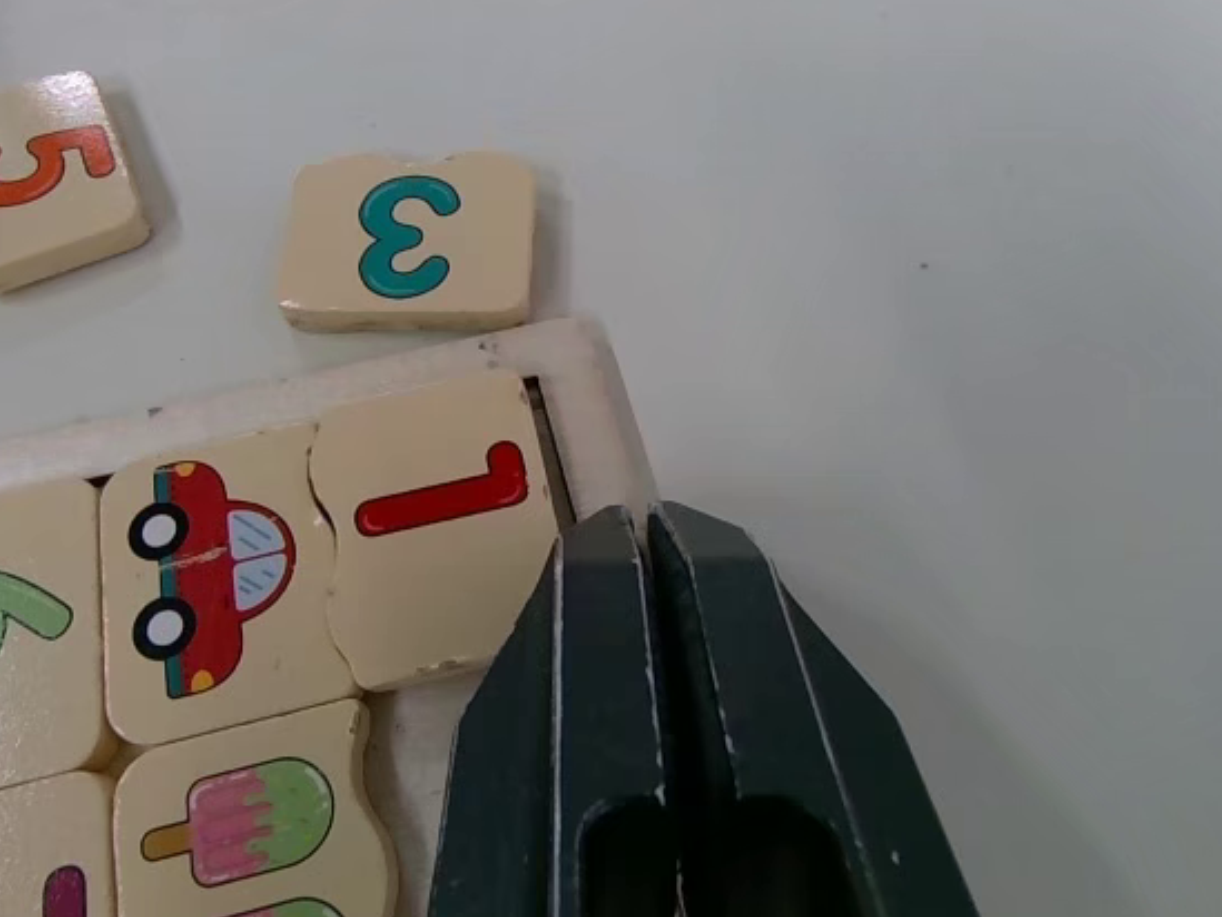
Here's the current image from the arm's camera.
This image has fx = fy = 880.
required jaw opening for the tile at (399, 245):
3 centimetres
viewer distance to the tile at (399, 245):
12 centimetres
